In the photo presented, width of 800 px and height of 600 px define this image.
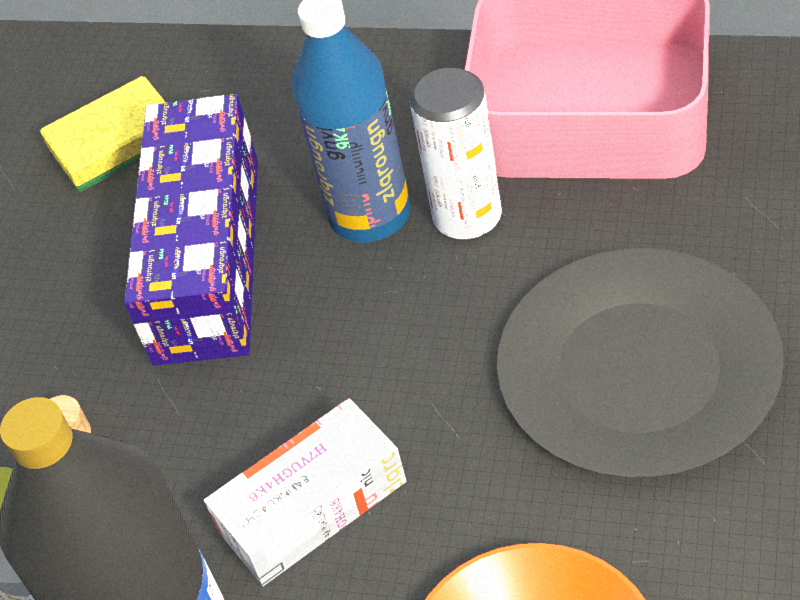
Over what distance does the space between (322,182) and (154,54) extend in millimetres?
290

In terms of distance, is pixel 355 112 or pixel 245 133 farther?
pixel 245 133

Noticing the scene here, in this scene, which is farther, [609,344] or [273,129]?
[273,129]

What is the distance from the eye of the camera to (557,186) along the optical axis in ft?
3.923

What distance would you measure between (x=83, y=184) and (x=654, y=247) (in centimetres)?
46.4

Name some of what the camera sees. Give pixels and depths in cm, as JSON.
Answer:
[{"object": "can", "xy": [456, 152], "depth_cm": 109.7}, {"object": "box", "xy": [193, 232], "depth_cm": 111.7}]

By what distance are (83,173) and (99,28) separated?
19.9 centimetres

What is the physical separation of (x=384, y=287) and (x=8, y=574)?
14.64 inches

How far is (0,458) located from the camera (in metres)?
1.111

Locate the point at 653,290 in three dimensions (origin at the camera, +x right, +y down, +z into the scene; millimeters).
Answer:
(181, -7, 1110)

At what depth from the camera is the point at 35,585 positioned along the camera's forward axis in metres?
0.773

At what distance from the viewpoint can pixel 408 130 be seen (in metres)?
1.257

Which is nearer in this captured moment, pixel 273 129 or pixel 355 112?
pixel 355 112

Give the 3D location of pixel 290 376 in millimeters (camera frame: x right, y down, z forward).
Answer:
(-79, 55, 1119)

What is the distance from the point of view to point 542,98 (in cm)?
125.3

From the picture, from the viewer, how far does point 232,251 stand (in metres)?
1.116

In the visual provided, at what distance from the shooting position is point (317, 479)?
3.311ft

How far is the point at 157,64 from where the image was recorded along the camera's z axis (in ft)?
4.437
